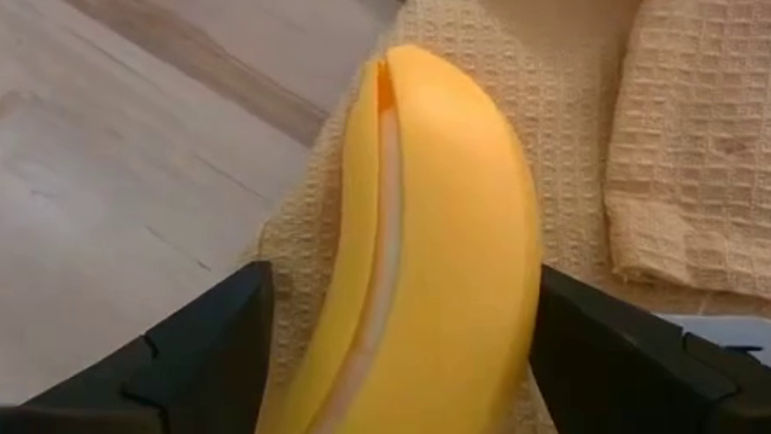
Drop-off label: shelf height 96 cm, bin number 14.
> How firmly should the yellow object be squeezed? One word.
Gently
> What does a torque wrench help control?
How tightly a bolt is turned
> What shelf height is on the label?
96 cm
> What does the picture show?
A yellow banana-shaped object sits between two black gripper fingers above a tan waffle-textured cloth on a pale wood-look surface.
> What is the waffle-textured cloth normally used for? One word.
Drying
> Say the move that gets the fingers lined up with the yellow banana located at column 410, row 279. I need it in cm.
Left 0.2 cm, up 1.3 cm
